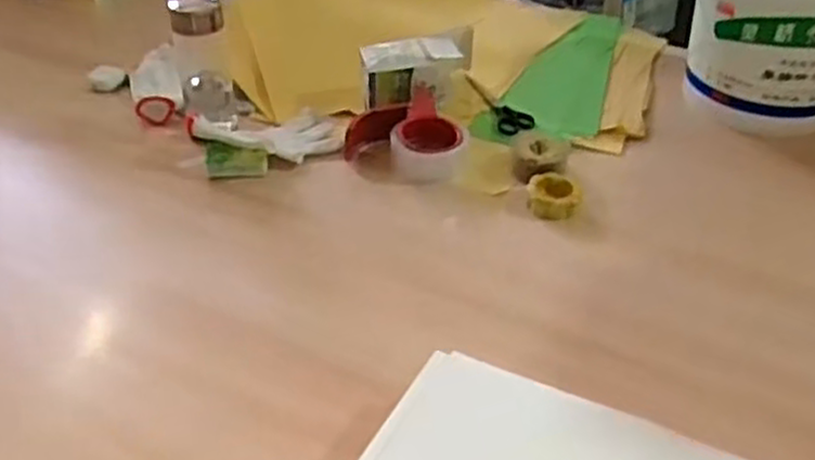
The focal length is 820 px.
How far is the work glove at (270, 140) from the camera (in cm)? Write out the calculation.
Edge pixels: (193, 135), (346, 129)
Real size ≈ 19.9 cm
Size in the image = sqrt((346 - 193)^2 + (135 - 129)^2) = 153 px
Distance from the camera = focal length * real size / size in the image = 820 * 19.9 / 153 = 106.7 cm
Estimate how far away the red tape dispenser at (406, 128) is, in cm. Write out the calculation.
Edge pixels: (345, 136), (469, 136)
Real size ≈ 15.9 cm
Size in the image = 469 - 345 = 124 px
Distance from the camera = focal length * real size / size in the image = 820 * 15.9 / 124 = 105.1 cm
